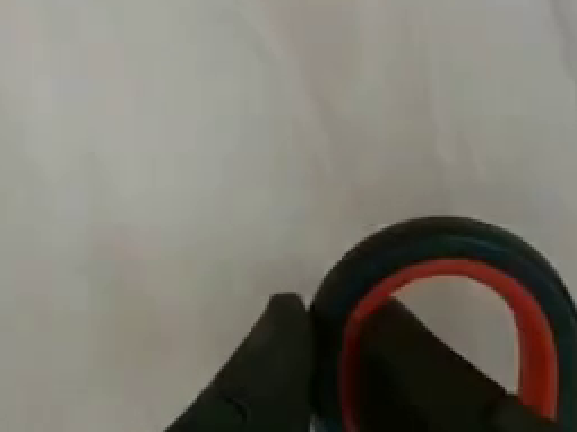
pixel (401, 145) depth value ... 14.3 centimetres
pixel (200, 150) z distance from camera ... 14.2 centimetres
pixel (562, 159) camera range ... 14.3 centimetres
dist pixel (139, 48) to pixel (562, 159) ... 8.4 centimetres
